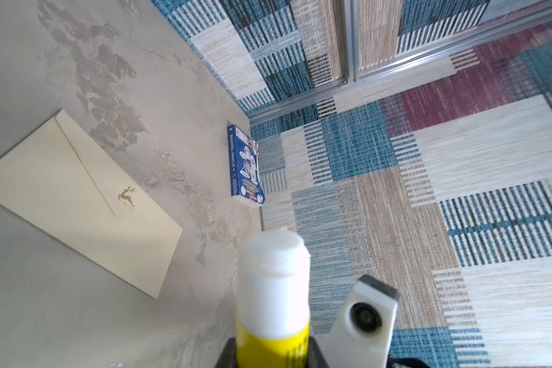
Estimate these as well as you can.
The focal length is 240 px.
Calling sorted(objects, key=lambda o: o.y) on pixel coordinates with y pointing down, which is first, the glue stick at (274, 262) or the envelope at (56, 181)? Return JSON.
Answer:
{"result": "the envelope"}
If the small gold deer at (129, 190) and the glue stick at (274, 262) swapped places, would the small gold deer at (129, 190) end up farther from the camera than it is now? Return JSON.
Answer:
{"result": "no"}
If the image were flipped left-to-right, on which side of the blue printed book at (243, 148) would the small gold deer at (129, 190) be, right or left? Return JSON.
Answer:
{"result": "right"}
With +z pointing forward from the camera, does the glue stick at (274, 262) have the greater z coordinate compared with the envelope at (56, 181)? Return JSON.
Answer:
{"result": "no"}
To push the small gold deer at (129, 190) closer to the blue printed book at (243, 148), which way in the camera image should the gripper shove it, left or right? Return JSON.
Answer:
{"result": "right"}
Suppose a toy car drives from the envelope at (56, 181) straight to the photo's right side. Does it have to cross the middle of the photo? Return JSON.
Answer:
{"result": "yes"}
